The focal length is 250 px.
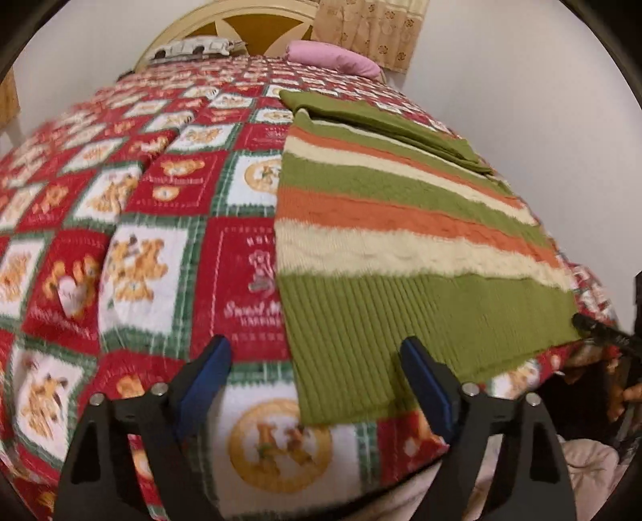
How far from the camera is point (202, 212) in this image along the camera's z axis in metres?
0.15

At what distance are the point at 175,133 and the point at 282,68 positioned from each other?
2.719ft

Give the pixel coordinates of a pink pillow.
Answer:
(332,57)

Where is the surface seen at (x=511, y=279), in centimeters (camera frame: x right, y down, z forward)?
(19.2, 0.6, 18.2)

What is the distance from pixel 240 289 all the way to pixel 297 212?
0.210 feet

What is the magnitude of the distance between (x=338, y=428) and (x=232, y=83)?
2.262 ft

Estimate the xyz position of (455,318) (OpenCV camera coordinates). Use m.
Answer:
(0.095, 0.030, 0.143)

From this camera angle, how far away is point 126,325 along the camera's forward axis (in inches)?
3.99

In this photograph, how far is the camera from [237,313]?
12.5 centimetres

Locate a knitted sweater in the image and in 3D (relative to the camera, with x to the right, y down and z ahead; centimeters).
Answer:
(381,249), at (4.6, -1.6, 16.1)

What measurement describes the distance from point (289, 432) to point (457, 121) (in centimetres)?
230.0

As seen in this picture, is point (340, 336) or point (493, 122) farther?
point (493, 122)

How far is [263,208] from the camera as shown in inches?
6.54

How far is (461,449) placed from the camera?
44 millimetres

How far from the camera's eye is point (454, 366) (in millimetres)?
125

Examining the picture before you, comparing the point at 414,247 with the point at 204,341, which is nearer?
the point at 204,341

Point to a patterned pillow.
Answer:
(192, 47)

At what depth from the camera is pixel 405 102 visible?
0.75 m

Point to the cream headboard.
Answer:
[240,24]

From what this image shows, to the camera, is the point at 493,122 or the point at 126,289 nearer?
the point at 126,289

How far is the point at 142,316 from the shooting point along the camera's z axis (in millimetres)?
106
